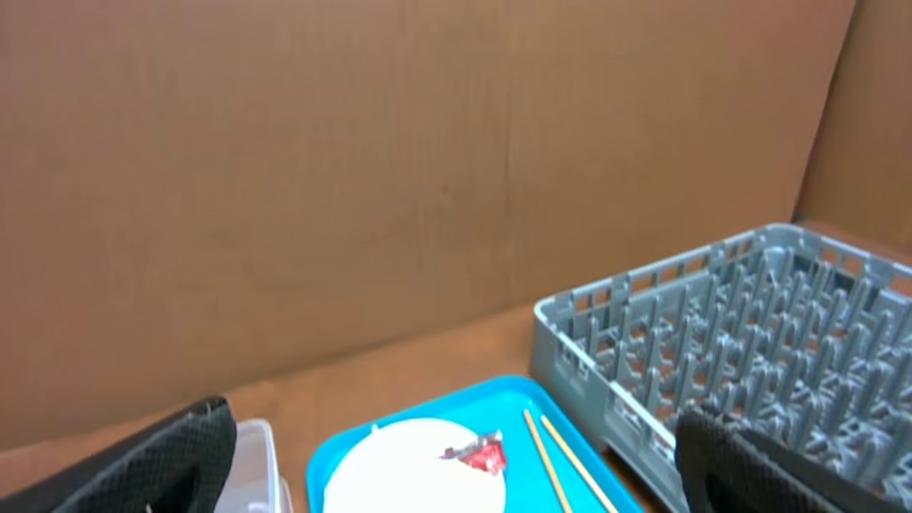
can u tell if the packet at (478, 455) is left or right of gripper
That's right.

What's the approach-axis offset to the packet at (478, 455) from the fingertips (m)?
Something like 0.281 meters.

